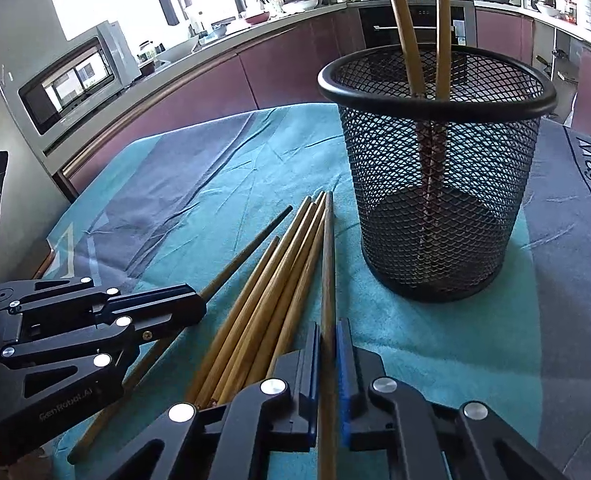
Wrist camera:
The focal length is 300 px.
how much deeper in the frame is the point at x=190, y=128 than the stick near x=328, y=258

21.1 cm, approximately.

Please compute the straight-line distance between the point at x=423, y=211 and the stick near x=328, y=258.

Just about 6.7 cm.

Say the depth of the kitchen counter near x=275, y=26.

I'd say 103.1 cm.

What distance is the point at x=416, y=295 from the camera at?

Roughly 12.9 cm.

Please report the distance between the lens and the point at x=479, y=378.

The camera is 9.5 cm from the point at x=479, y=378.

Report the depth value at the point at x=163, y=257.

Close to 20.7 cm.

